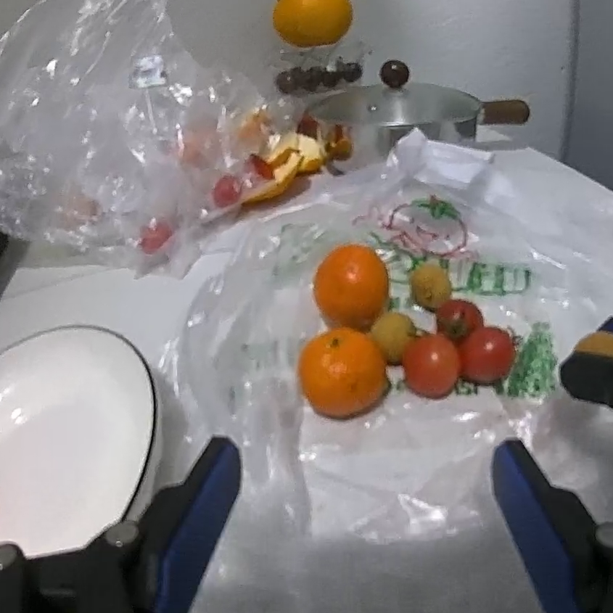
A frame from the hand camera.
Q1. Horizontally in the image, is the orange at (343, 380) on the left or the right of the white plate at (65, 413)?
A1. right

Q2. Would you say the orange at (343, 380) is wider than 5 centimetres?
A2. no

